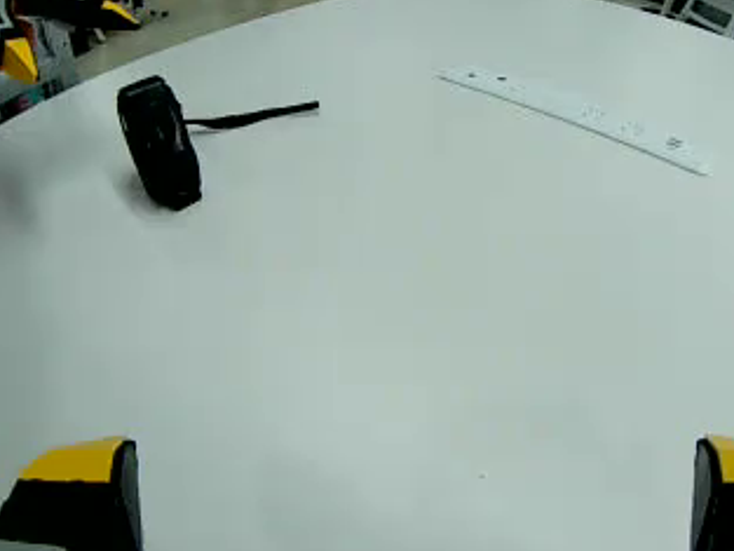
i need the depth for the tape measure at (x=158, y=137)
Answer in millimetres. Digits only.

333

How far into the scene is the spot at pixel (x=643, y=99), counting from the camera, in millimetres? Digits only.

451

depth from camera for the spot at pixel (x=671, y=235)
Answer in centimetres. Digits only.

29.1

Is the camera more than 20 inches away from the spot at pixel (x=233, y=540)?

No.

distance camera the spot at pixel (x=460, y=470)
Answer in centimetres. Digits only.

19.8

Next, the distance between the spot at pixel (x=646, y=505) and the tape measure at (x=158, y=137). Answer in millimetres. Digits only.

372

